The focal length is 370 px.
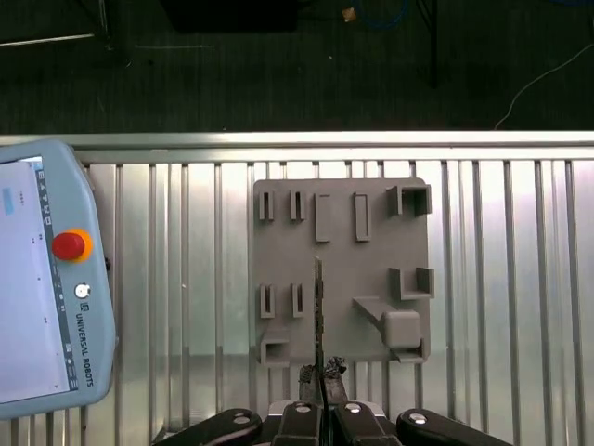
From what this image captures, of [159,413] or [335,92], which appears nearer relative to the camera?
[159,413]

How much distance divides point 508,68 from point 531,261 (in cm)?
114.8

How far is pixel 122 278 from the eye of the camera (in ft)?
1.43

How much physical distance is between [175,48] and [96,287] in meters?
1.11

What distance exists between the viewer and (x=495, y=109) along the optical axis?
128.9cm

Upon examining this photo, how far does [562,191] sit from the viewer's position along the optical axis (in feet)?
1.50

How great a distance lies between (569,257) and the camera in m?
0.45

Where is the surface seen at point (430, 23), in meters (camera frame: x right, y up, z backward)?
(0.448, 0.680, -1.213)

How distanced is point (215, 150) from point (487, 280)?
369 mm

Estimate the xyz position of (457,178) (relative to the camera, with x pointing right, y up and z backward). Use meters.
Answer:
(0.199, 0.061, -0.453)

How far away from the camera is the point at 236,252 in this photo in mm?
440

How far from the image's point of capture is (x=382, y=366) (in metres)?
0.44

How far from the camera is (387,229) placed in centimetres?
44.0

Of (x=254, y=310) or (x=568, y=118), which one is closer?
(x=254, y=310)

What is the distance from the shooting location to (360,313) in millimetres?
435

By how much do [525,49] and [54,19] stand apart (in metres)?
1.67

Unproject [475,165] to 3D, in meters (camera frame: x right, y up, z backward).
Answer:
(0.224, 0.077, -0.456)

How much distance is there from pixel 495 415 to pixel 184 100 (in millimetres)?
1215

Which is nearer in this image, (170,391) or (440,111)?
(170,391)

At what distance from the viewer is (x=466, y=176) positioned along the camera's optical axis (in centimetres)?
45.4

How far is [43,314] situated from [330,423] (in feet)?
1.31
